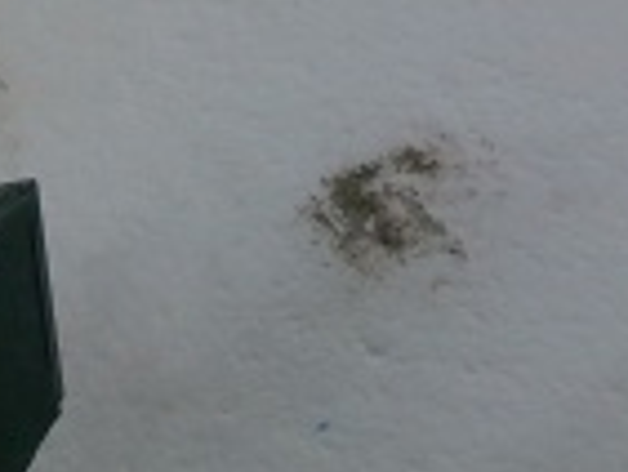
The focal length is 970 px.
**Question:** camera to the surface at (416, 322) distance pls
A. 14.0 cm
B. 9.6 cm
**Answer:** A

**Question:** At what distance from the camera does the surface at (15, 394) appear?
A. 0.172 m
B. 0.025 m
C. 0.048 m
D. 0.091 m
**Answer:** D

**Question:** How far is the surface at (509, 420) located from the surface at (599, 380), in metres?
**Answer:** 0.015 m.

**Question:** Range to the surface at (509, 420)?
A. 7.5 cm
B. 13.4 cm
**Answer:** B

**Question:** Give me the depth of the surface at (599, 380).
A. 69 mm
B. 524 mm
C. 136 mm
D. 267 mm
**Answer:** C

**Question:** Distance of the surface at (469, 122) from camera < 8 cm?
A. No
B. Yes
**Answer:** A

